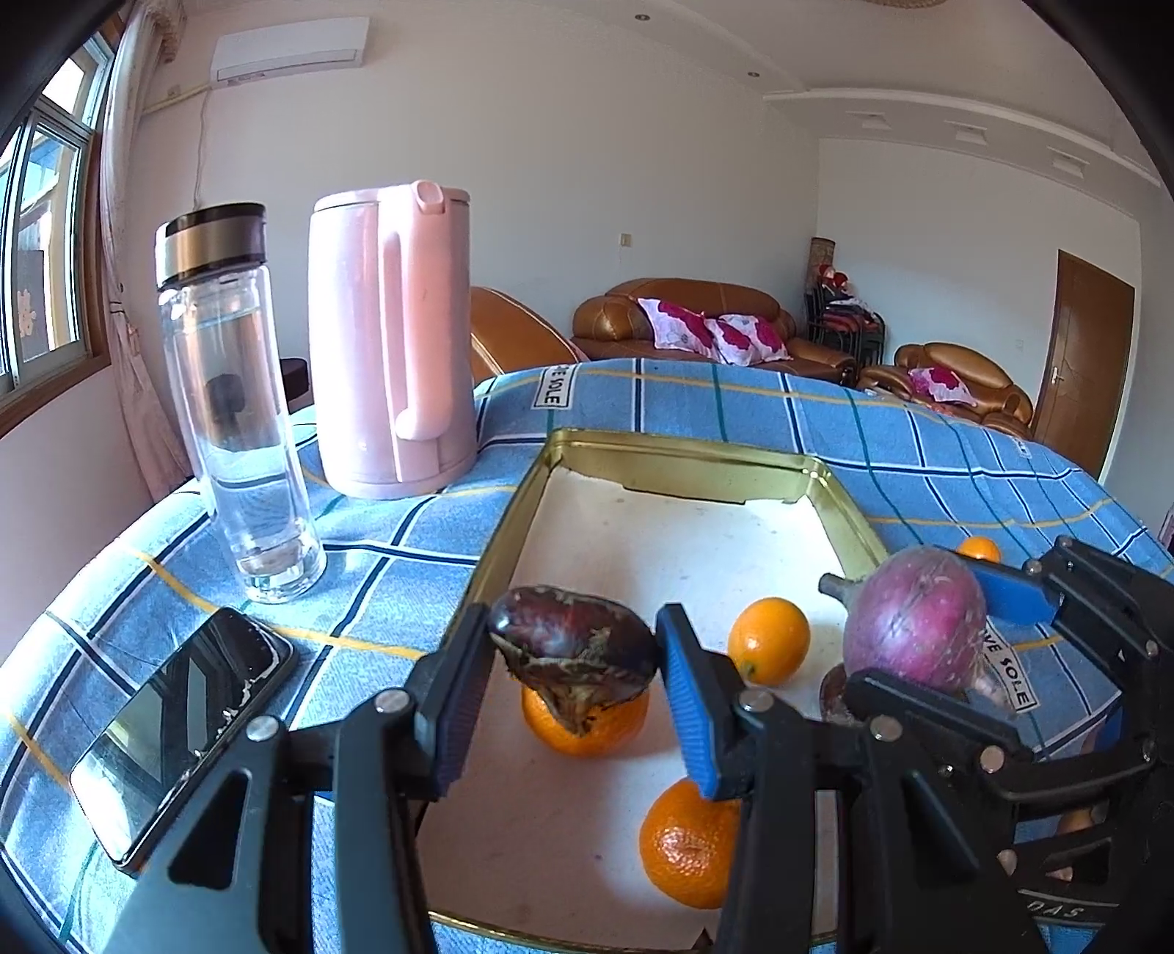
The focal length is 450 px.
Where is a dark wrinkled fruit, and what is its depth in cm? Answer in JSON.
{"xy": [580, 650], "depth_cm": 9.7}
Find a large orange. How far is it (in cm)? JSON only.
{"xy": [617, 723], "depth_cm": 13.6}
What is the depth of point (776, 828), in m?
0.046
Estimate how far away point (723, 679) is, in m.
0.084
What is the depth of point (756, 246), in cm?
314.2
